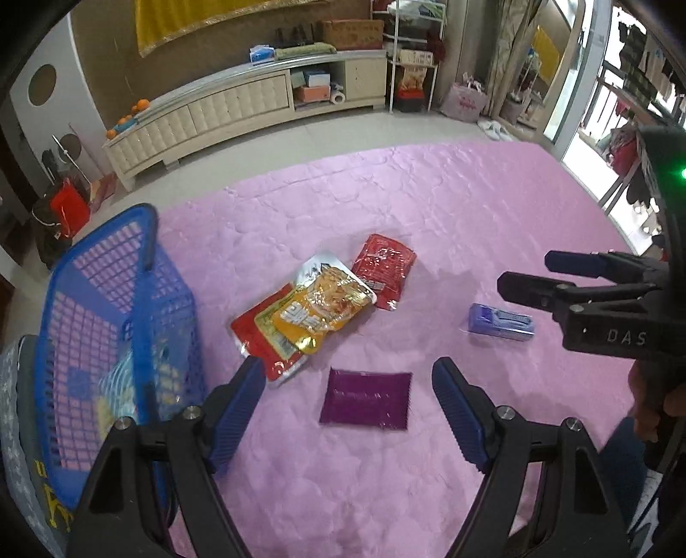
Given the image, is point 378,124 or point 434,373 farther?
point 378,124

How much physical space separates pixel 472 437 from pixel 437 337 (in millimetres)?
189

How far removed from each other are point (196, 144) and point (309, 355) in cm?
150.3

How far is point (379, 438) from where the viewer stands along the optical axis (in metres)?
0.204

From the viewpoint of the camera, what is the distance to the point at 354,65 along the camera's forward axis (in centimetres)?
109.6

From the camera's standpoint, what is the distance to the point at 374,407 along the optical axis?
213 mm

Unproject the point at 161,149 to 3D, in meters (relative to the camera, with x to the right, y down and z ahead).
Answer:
(-1.045, -0.784, 1.052)

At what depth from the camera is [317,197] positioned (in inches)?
13.93

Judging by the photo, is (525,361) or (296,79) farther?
(296,79)

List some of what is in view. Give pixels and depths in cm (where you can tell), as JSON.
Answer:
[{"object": "red packet", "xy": [383, 267], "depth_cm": 28.5}, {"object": "pink quilted mat", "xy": [429, 223], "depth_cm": 32.8}, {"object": "dark purple packet", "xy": [366, 398], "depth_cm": 21.7}, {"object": "blue lattice basket", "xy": [116, 327]}, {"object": "light blue packet", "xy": [499, 322], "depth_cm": 23.7}]

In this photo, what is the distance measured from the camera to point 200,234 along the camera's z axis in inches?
12.81

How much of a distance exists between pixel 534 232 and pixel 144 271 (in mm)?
474

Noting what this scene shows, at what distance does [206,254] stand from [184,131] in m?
1.307

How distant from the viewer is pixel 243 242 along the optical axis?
0.315 m

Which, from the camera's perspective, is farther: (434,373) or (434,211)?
(434,211)

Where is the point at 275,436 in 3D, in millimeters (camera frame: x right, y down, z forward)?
(-65, 134, 204)

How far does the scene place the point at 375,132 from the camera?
125.5 cm

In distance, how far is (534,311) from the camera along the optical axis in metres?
0.261
